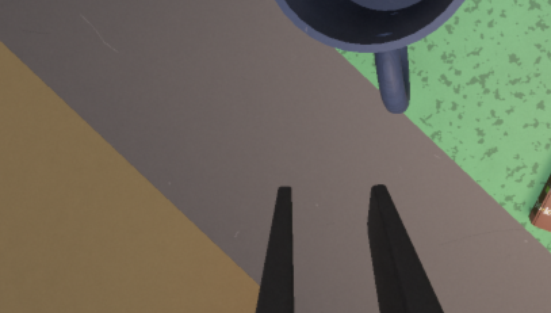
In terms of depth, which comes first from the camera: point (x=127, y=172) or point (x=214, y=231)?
Point (x=214, y=231)
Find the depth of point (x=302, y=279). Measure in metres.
0.357 metres
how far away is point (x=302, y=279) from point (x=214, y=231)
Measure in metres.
0.070 metres
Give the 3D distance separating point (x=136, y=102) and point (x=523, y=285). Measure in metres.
0.273 metres
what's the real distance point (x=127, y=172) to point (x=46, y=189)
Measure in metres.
0.261 metres
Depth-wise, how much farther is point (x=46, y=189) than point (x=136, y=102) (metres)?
1.035 metres
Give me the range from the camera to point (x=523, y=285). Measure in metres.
0.314 metres
